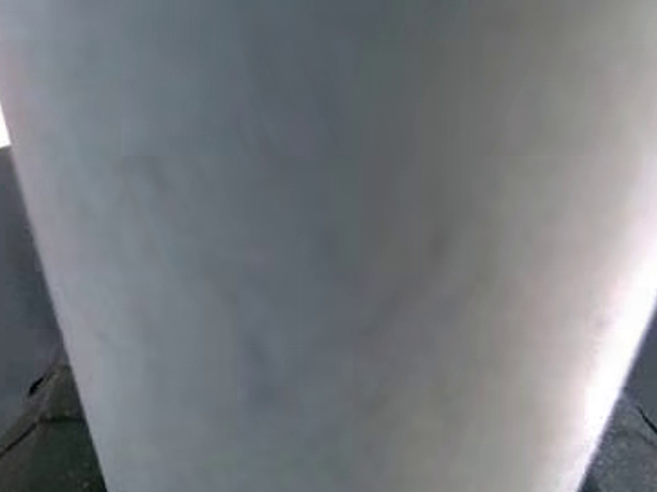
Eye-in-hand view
[INFO] point-to-point distance the leg at (344, 170)–the spot at (71, 478): 4.0 centimeters
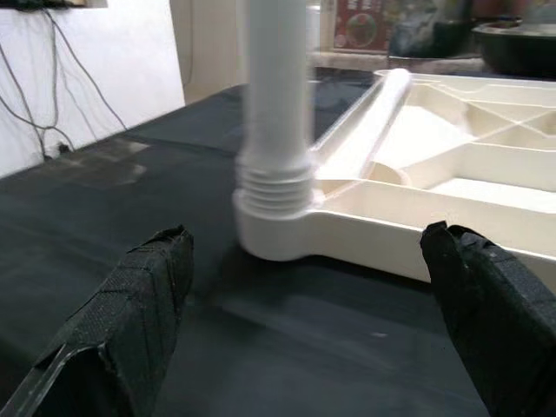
[INFO] point-to-point distance the spot at (323, 188)–the upright near-corner leg at (275, 104): 8.0 centimeters
